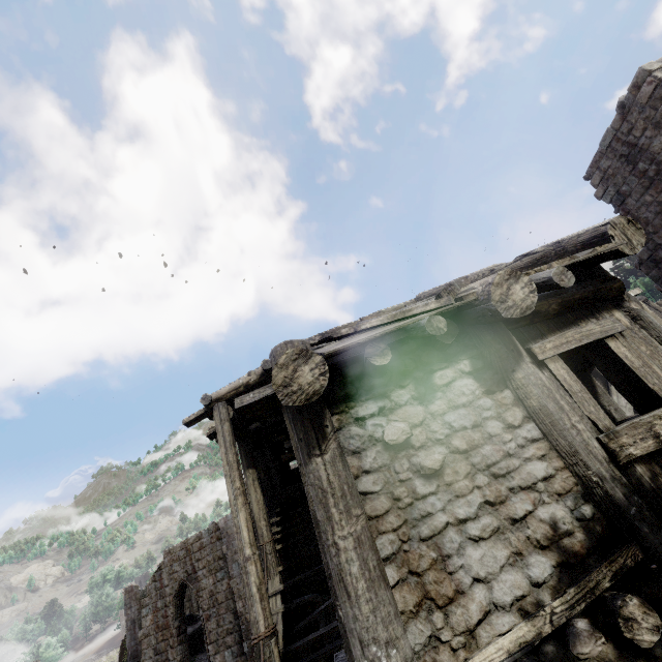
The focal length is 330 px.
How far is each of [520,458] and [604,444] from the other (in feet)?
3.20

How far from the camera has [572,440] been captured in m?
3.44

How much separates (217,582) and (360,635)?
2025cm

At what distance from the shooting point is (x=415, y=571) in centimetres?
297

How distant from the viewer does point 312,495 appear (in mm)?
3279

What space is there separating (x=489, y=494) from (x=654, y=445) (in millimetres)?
1954

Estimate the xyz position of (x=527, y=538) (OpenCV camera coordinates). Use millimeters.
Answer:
(1832, 1938, 3094)

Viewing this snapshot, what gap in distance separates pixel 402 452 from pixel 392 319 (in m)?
1.75

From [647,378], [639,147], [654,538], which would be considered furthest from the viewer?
[639,147]

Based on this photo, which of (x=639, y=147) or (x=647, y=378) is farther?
(x=639, y=147)

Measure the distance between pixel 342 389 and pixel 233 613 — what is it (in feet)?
65.8

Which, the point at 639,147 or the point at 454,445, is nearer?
the point at 454,445

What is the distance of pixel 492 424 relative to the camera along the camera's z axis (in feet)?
12.1

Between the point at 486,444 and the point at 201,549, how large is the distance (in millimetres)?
21393

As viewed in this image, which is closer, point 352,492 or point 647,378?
point 352,492

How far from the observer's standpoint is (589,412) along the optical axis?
12.7 ft

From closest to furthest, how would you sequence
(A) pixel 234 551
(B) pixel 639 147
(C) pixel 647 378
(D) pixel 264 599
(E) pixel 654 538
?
(E) pixel 654 538 → (C) pixel 647 378 → (D) pixel 264 599 → (B) pixel 639 147 → (A) pixel 234 551

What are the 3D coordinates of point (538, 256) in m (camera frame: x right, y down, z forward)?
(3.50, -1.26, 5.58)

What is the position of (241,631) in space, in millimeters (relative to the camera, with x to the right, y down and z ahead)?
(-4549, 15277, 16828)

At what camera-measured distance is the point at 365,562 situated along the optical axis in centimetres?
291

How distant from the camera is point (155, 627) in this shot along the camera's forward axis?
18.8 m

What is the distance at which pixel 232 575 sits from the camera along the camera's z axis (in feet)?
57.6

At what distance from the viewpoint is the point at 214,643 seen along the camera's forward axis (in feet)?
56.3
